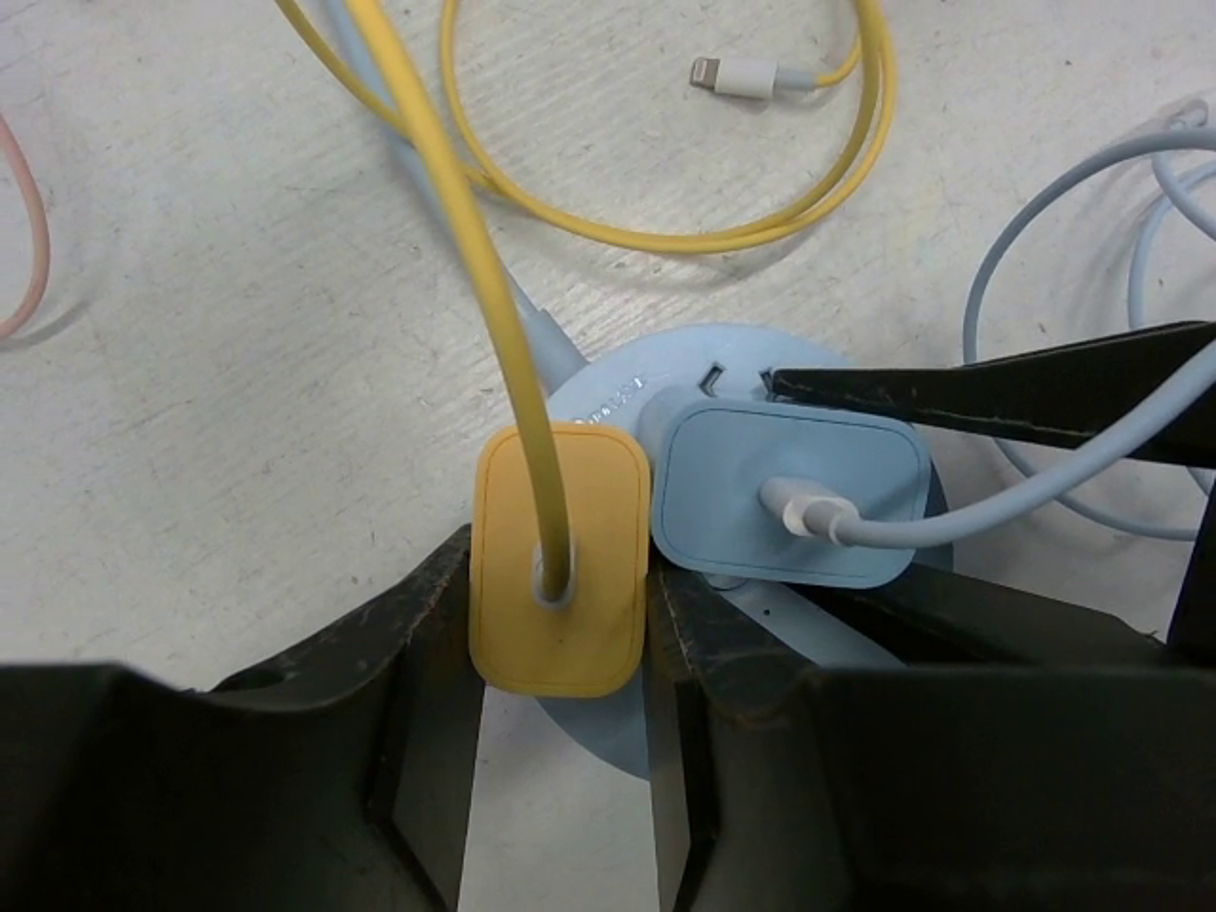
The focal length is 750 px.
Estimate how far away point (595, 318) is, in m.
0.18
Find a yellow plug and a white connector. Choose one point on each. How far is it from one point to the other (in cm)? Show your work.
Yellow plug: at (576, 646), depth: about 11.6 cm
White connector: at (745, 76), depth: about 18.4 cm
Gap in the image plane: about 13.1 cm
Depth gap = 18.4 - 11.6 = 6.8 cm
Straight-line distance = sqrt(gap in the image plane^2 + depth gap^2) = sqrt(13.1^2 + 6.8^2) = 14.8 cm
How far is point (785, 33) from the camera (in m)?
0.19
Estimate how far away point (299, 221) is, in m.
0.18
